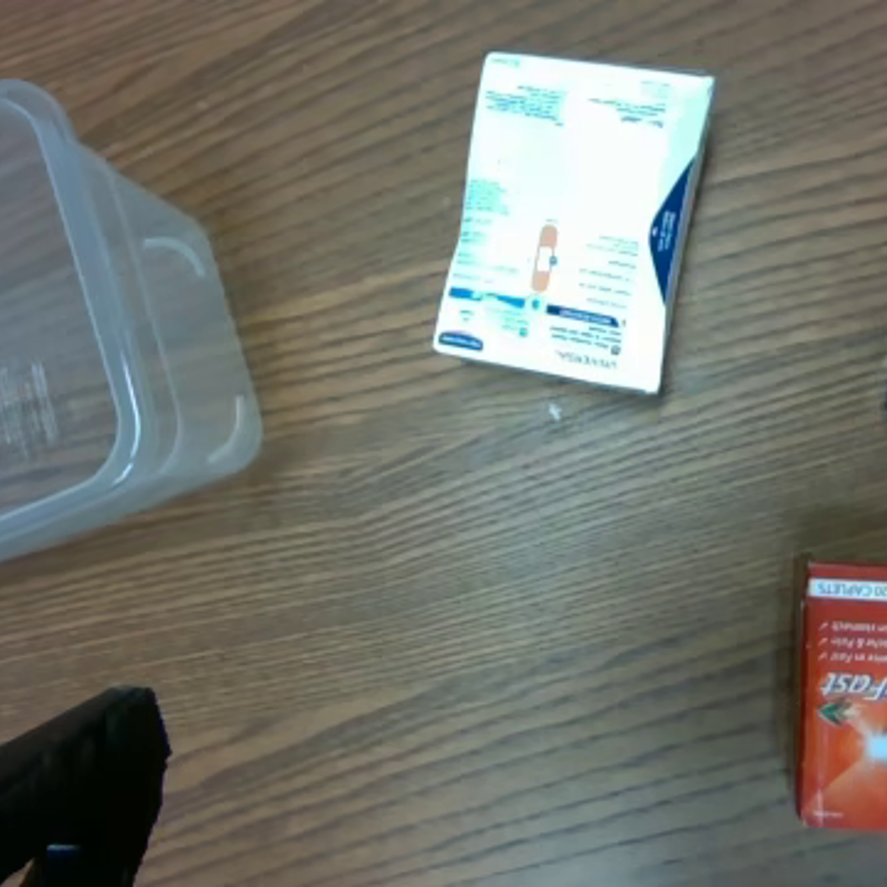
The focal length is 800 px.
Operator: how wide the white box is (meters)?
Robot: about 0.076 m
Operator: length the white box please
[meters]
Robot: about 0.107 m
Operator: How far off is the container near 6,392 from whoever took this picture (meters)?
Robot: about 0.352 m
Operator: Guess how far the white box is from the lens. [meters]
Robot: about 0.276 m
